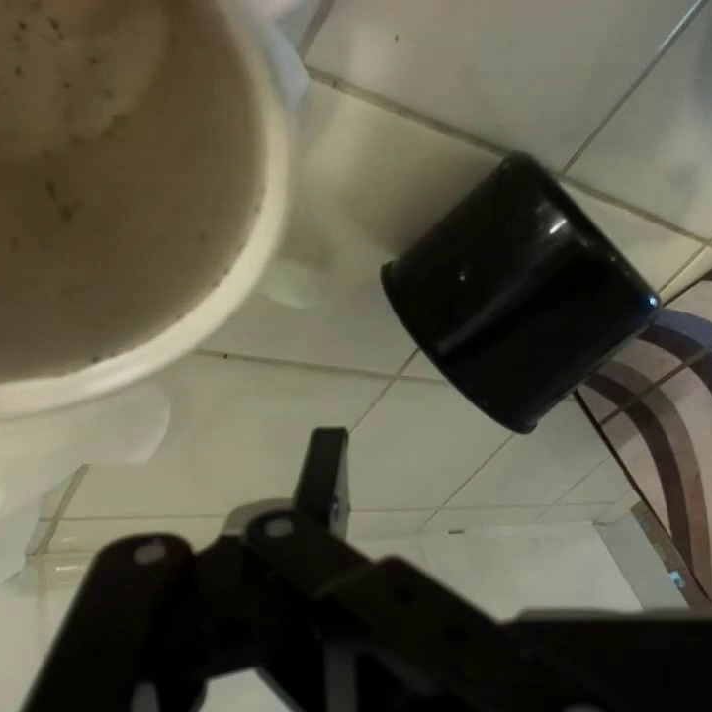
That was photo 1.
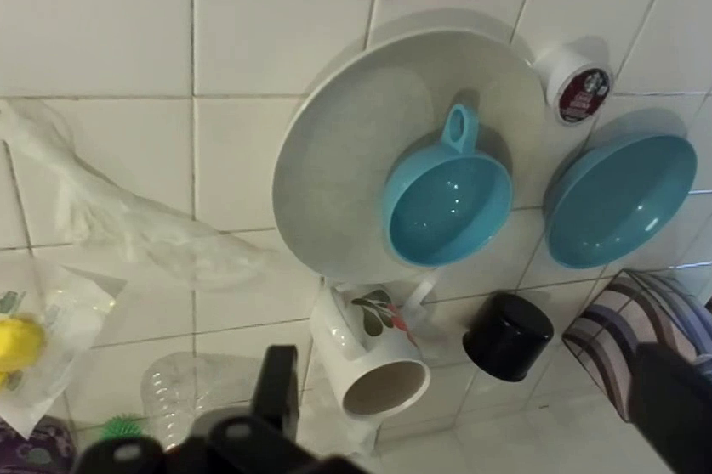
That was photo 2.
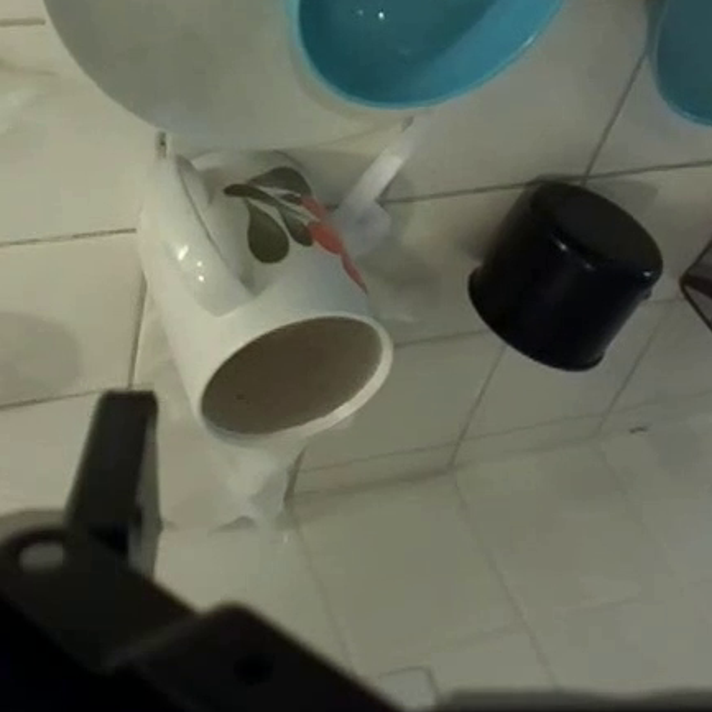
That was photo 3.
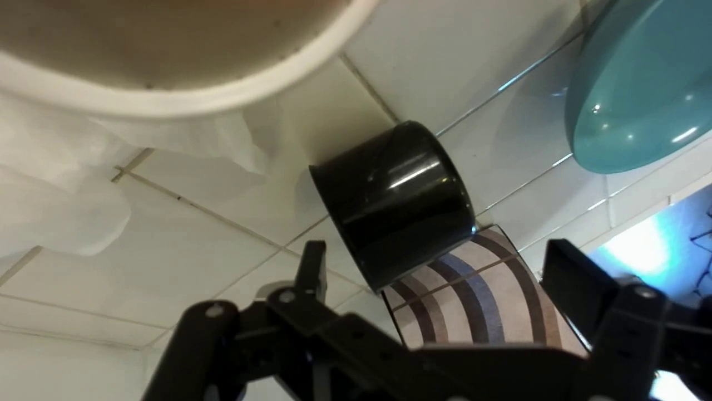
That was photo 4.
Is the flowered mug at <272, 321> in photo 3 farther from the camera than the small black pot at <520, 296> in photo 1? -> Yes
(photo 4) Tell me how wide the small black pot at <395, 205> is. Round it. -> 6cm
